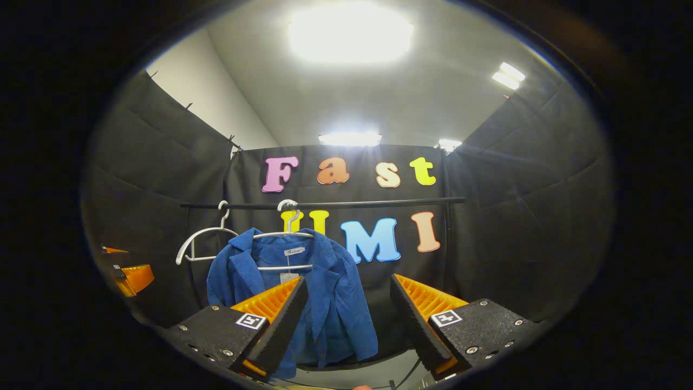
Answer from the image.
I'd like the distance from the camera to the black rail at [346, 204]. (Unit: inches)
approximately 16.0 in

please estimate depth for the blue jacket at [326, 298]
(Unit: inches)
approximately 14.5 in

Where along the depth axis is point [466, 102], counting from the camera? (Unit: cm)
approximately 175.4 cm

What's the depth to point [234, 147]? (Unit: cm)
approximately 135.1 cm

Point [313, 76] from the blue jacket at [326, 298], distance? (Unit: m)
approximately 2.462 m

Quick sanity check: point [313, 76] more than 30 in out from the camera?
yes

